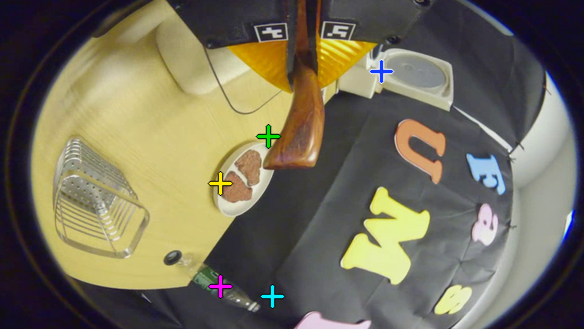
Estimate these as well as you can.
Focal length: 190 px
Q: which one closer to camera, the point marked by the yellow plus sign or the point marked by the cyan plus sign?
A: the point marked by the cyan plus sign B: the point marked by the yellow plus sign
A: B
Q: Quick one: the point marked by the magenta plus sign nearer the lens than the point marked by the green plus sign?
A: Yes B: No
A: A
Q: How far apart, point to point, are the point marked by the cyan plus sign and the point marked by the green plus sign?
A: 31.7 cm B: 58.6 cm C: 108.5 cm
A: B
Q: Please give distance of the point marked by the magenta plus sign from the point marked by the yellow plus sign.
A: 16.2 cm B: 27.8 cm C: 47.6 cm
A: B
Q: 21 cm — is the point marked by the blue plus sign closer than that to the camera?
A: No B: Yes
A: A
